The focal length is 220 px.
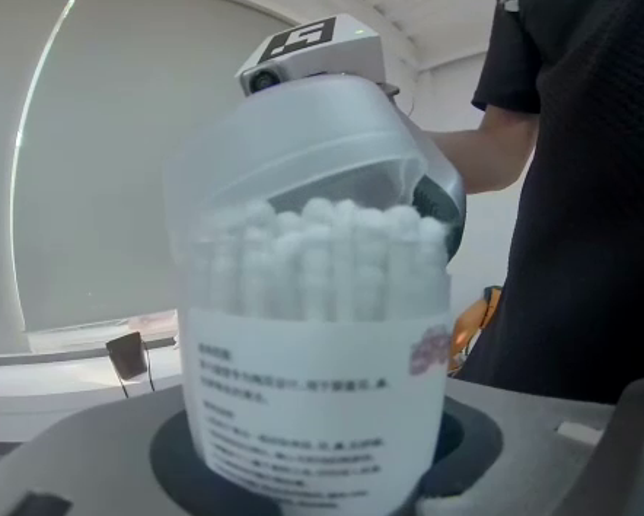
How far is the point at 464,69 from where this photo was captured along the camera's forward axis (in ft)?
5.052

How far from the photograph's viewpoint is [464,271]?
1.785 metres

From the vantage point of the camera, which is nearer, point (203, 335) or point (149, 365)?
point (203, 335)

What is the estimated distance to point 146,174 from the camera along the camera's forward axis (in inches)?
35.10

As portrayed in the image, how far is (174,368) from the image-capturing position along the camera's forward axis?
3.005 ft

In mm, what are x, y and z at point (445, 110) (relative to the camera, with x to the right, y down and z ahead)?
(1215, -1476, 1756)

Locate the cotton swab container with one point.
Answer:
(309, 391)

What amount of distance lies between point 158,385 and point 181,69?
64.70 inches

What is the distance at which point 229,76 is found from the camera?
1.042 metres

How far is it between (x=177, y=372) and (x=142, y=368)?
0.601 feet

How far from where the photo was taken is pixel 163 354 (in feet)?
3.243

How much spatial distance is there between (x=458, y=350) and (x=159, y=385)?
166.8 centimetres

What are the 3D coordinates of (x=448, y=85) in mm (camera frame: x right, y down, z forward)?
(1267, -1759, 1688)

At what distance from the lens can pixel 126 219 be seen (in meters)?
0.862

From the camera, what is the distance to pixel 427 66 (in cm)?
171.8

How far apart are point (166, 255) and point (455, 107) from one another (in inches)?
104.22

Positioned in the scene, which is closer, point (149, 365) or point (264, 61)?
point (264, 61)

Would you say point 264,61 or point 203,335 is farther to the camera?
point 264,61
